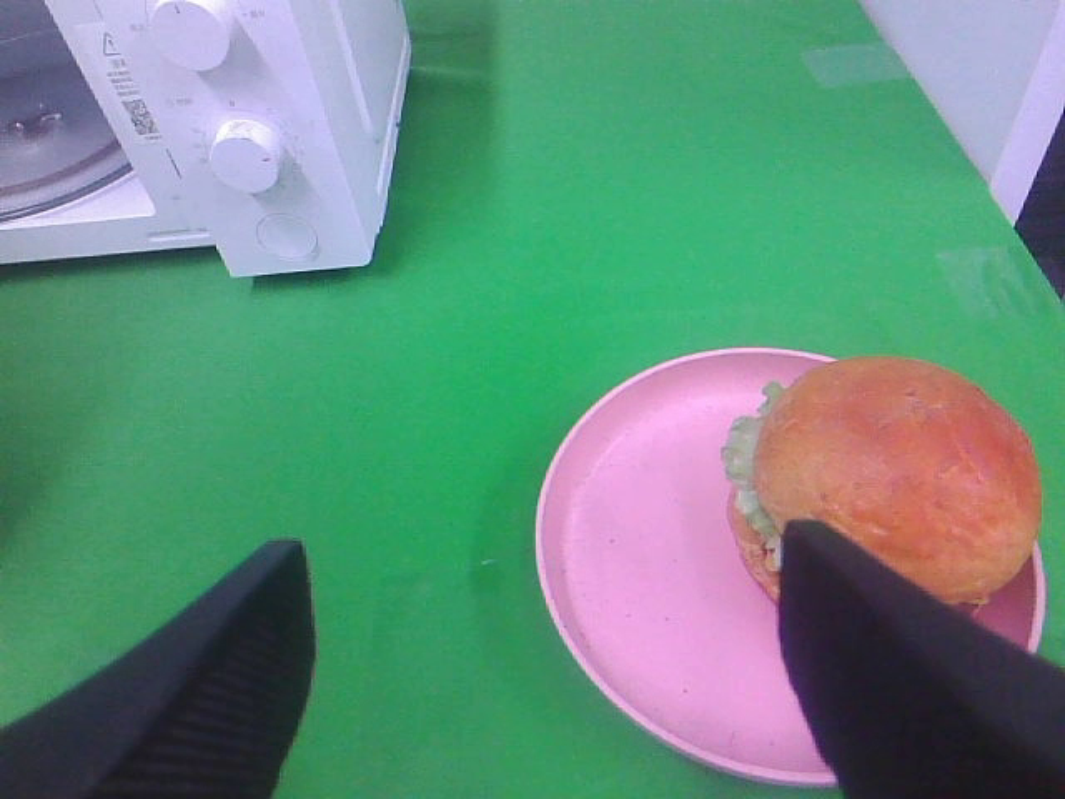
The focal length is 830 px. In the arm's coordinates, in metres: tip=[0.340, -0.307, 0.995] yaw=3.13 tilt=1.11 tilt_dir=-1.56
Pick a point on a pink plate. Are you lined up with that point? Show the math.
Pink plate: at (641, 551)
Where the gripper would land if lowered vertically: below the image
Offset right in the image ~ 0.046 m
Offset up in the image ~ 0.142 m
Image right, in the arm's axes = (cos(yaw), sin(yaw)) = (cos(3.13), sin(3.13)) = (-1.000, 0.012)
Image up, in the arm's axes = (-sin(yaw), cos(yaw)) = (-0.012, -1.000)
Move = offset right * image right + offset up * image up = 0.046 * (-1.000, 0.012) + 0.142 * (-0.012, -1.000) = (-0.048, -0.141) m
Goal = tip + move = (0.340, -0.307) + (-0.048, -0.141) = (0.292, -0.448) m
Distance to move = sqrt((-0.048)**2 + (-0.141)**2) = 0.149 m
Lined up (within 0.02 m)? 0.149 >= 0.02, so no
